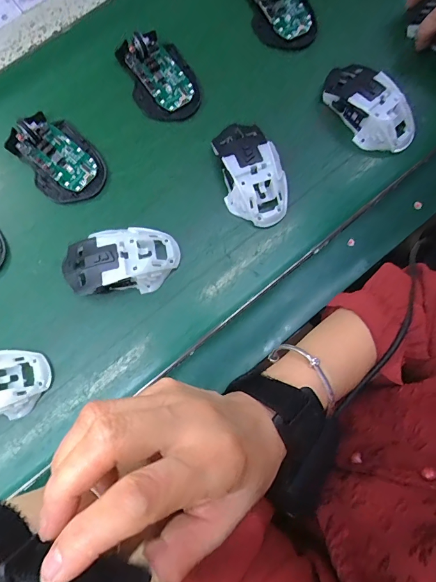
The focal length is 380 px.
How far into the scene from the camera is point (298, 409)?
232 millimetres

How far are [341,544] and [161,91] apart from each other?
453mm

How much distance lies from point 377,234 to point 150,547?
1.179 ft

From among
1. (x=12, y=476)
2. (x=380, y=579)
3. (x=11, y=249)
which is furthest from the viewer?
(x=11, y=249)

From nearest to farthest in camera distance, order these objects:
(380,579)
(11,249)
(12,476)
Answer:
1. (380,579)
2. (12,476)
3. (11,249)

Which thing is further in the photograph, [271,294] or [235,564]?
[271,294]

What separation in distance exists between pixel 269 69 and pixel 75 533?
496 mm

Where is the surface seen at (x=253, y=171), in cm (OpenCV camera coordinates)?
(3.6, -12.2, 38.9)

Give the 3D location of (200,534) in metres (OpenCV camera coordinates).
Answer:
(-0.008, 0.112, 0.175)

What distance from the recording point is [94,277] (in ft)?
1.21

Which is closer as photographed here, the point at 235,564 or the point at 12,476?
the point at 235,564

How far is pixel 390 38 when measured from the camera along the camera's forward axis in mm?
481

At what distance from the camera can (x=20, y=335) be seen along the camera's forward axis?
38.6cm

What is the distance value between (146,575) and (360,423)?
0.23 metres

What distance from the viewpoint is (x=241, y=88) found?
1.569 ft

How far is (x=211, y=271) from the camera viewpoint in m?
0.40

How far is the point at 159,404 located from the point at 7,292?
0.29m

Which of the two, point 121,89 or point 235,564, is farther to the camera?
point 121,89

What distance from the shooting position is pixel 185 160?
423 mm

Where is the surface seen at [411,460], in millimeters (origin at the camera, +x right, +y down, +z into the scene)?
(135, 118, 264)

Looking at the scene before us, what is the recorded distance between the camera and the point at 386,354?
0.977ft

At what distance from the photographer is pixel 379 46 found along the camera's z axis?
1.705ft

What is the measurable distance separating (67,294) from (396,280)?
31.4 cm
